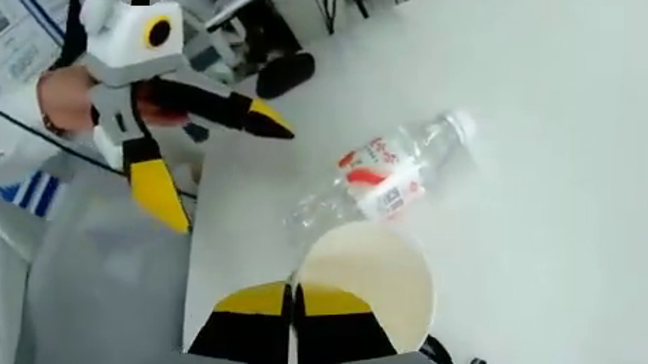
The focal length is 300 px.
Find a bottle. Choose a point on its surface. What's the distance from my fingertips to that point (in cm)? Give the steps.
Where the fingertips would meet: pixel (311, 268), depth ≈ 12.8 cm
Bottle: pixel (380, 177), depth ≈ 20.6 cm
Ahead = object depth − fingertip depth = 20.6 − 12.8 = 7.8 cm
Right of the fingertips ≈ 5.6 cm
Down from the fingertips ≈ -3.4 cm
Total distance = √(ahead² + right² + down²) = √(7.8² + 5.6² + (-3.4)²) = 10.2 cm
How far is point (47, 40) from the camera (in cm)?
159.0
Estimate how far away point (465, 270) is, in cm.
17.6
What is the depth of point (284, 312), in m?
0.089
